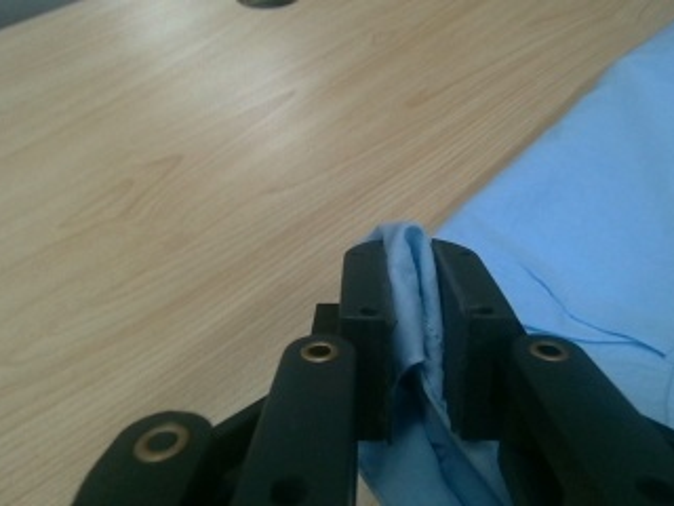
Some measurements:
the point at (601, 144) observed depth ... 20.2 centimeters
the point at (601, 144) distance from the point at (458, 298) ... 16.7 centimeters
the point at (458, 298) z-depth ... 8.2 centimeters
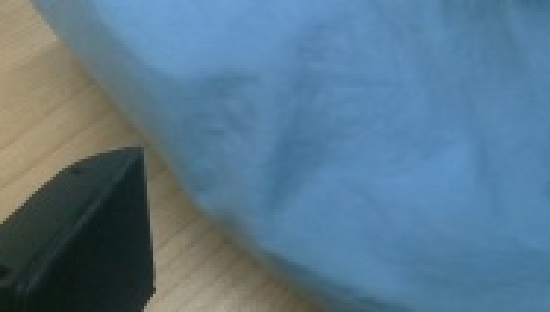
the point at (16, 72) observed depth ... 20.1 centimeters
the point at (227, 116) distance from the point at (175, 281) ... 5.0 centimeters
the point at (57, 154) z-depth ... 18.3 centimeters
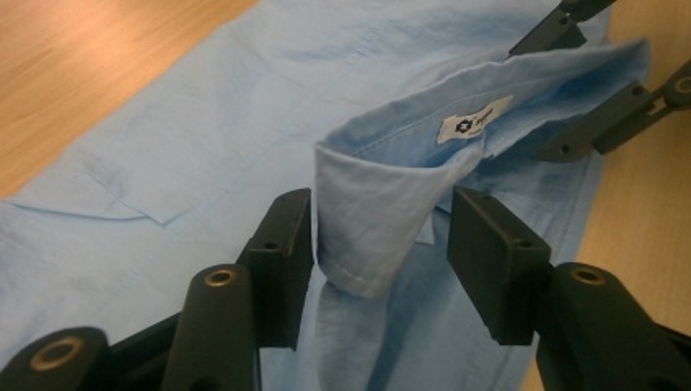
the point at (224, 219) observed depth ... 16.8 centimeters
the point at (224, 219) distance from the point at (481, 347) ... 12.3 centimeters
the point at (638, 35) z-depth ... 21.3 centimeters
